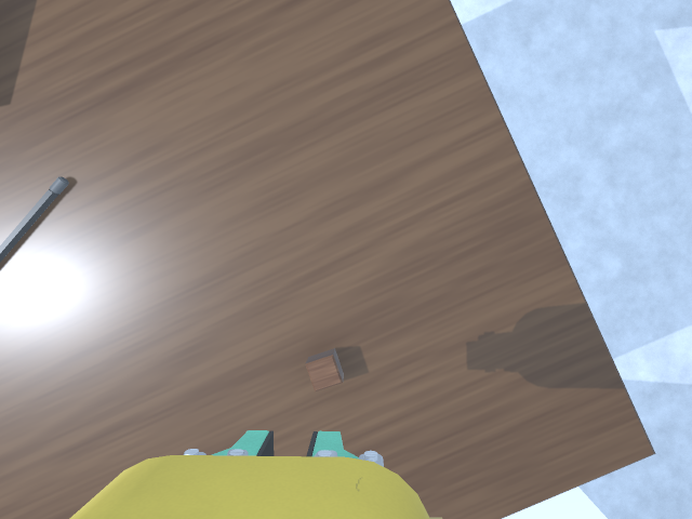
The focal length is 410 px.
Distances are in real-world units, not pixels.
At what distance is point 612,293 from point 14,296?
119.8 cm

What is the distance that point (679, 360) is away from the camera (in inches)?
41.39

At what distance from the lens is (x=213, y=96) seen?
0.892 ft

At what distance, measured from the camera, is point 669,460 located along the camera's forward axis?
105.9cm

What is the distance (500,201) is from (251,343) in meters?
0.190

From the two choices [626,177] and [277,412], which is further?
[626,177]

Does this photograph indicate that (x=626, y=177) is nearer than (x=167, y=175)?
No

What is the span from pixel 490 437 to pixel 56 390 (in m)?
0.296

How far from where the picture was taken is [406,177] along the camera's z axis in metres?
0.269

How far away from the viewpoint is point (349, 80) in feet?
0.881

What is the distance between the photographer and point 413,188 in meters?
0.269

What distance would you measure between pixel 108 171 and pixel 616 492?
1349mm

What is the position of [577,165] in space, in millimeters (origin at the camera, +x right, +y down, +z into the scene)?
(594, -240, 1047)

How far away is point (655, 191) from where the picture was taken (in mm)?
1042

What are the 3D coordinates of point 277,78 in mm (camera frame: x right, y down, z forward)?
(-45, -120, 270)

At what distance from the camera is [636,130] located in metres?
1.039
